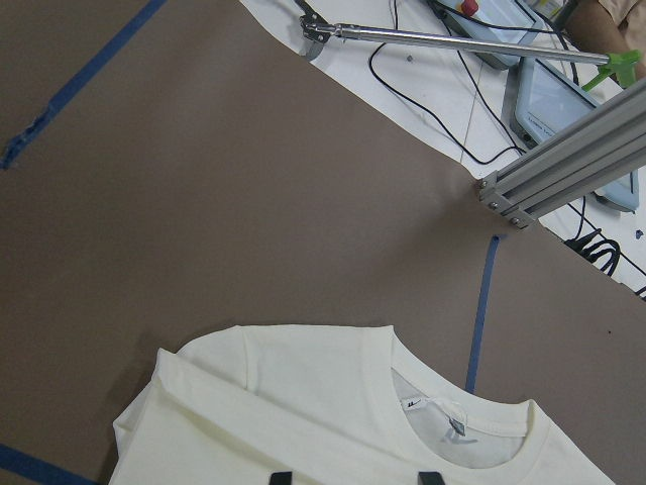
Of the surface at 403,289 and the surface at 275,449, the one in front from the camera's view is the surface at 275,449.
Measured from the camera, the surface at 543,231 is fifty-five centimetres away.
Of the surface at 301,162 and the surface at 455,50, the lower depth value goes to the surface at 301,162.
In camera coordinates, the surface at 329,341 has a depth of thirty-six centimetres.
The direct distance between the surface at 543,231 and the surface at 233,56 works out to thirty-nine centimetres.
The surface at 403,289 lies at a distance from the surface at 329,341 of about nine centimetres.
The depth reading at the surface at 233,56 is forty-three centimetres.
